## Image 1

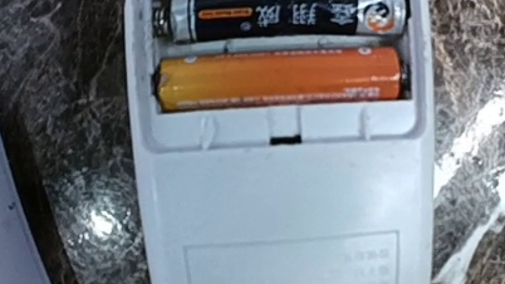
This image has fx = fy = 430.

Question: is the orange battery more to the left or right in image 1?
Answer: Right.

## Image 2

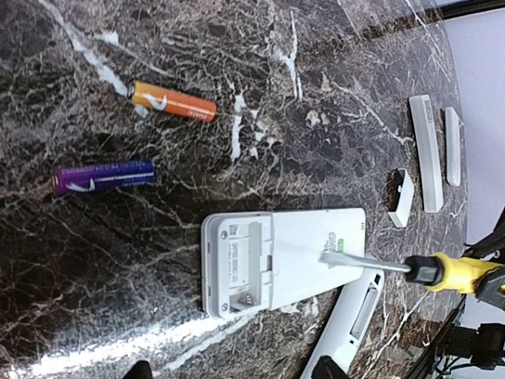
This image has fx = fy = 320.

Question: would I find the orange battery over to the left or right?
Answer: Left.

